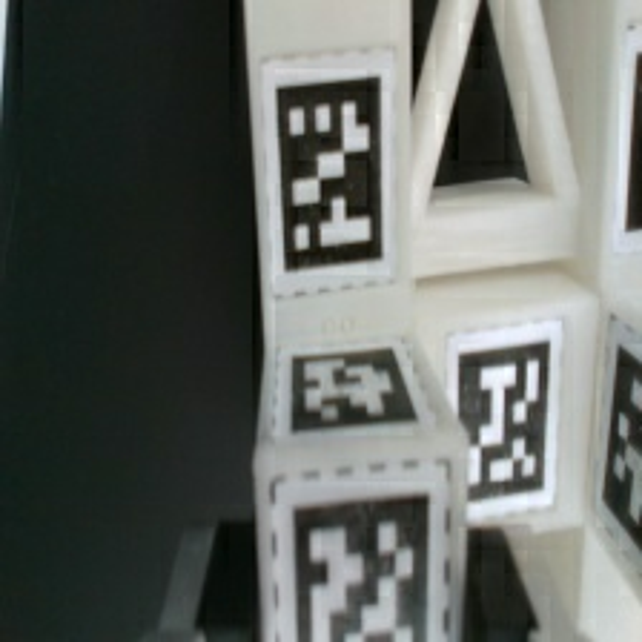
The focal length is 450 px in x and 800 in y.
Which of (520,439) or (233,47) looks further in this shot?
(233,47)

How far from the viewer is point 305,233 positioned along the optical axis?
0.325 feet

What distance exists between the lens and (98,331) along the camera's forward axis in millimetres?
188

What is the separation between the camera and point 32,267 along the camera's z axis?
7.17 inches

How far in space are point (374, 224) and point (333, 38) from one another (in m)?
0.024

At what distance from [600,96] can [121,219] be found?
165 millimetres

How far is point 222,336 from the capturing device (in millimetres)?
192

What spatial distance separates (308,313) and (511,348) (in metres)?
0.050

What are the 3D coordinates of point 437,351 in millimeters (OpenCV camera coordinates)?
(27, 5, 109)

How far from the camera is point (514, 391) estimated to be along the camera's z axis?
0.366 feet

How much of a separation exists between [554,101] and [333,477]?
87mm

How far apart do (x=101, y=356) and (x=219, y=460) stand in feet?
0.178

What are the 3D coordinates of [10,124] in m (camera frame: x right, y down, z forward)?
(-0.121, -0.041, 0.173)

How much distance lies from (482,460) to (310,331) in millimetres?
48

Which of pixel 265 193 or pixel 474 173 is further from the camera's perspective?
pixel 474 173

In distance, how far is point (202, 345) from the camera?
0.192m

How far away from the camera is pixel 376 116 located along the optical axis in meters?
0.097

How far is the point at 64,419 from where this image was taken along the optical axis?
0.632 feet

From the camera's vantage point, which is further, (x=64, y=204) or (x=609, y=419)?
(x=64, y=204)

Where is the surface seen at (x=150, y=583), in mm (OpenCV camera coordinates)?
(-80, 69, 207)

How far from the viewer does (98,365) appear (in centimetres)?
19.0
